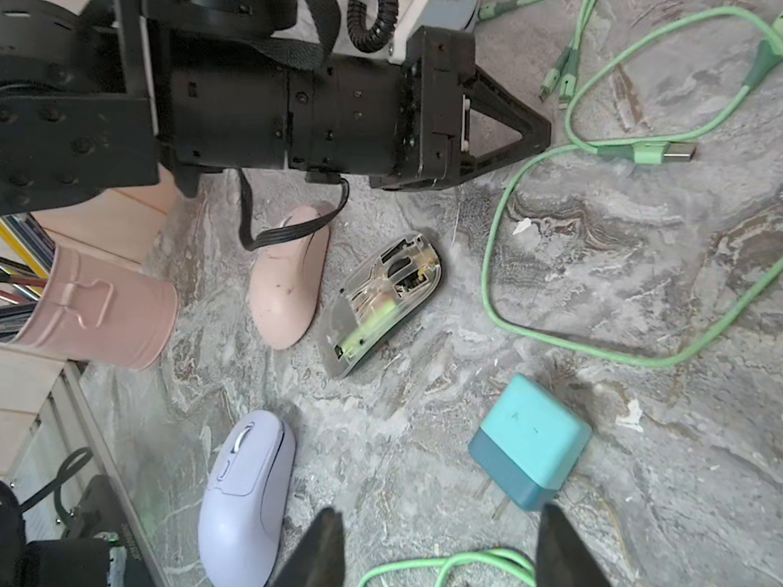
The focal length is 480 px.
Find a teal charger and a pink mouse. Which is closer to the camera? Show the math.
Teal charger: pixel (529, 440), depth ≈ 22.3 cm
Pink mouse: pixel (286, 273), depth ≈ 36.5 cm
Depths: 22.3 < 36.5
Closer to the camera: teal charger
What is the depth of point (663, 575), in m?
0.200
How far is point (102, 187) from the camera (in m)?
0.192
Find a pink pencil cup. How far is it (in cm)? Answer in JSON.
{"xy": [106, 309], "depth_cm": 45.1}
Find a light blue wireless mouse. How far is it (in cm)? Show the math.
Location: (248, 478)
Endpoints: (204, 498), (283, 511)
Size in pixels = √((283 - 204)² + (511 - 498)²) = 80 px
Real size ≈ 5.3 cm
Depth = focal length × real size / size in pixels = 480 × 5.3 / 80 = 31.8 cm
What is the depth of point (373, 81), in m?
0.235
